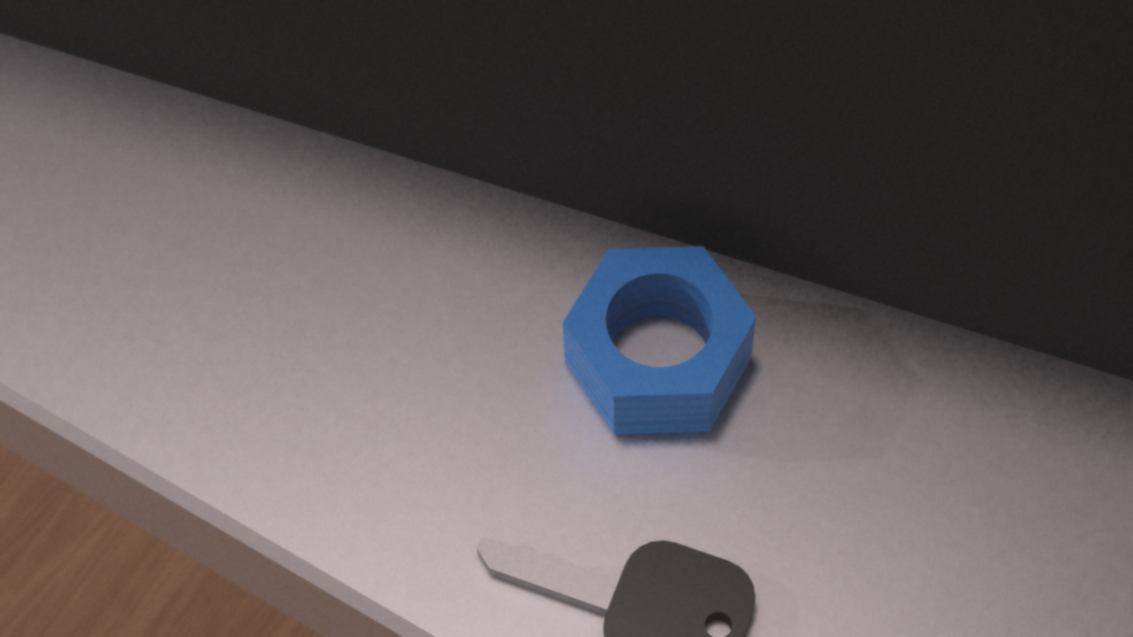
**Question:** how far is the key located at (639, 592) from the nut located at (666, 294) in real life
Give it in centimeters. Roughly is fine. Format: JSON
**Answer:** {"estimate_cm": 5}

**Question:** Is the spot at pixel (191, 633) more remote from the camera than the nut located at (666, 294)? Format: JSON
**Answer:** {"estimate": true}

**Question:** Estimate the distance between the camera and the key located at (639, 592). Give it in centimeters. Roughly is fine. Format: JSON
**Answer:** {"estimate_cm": 30}

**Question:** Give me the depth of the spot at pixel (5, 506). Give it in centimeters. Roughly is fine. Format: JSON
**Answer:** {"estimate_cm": 133}

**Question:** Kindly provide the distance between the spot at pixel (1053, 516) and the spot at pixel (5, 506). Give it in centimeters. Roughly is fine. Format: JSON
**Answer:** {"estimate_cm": 111}

